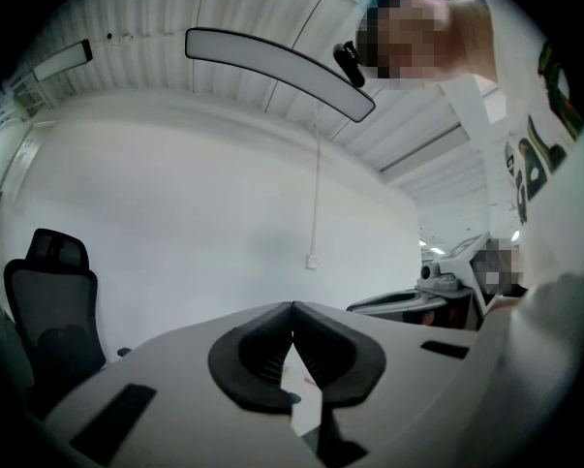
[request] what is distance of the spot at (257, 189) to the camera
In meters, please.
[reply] 0.96 meters
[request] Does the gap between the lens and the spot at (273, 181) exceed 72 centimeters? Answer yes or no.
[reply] yes
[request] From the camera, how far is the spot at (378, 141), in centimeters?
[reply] 129 centimeters
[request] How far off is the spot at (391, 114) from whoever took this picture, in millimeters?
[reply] 955 millimeters
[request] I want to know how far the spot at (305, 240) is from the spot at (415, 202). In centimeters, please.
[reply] 252 centimeters
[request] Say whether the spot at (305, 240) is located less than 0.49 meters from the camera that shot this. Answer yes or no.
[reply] no
